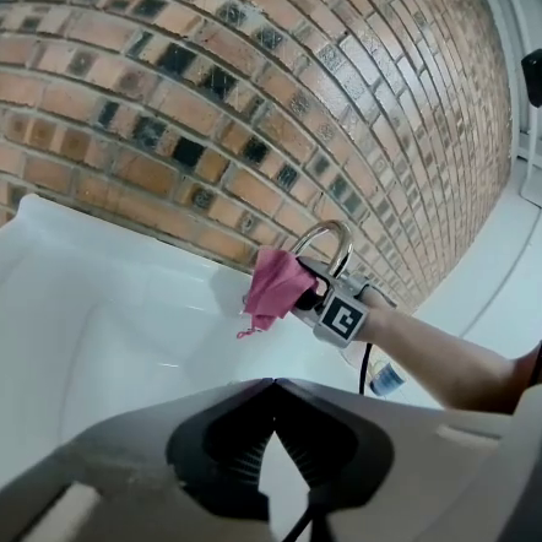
The estimate for the length of the pink cloth is 13cm.
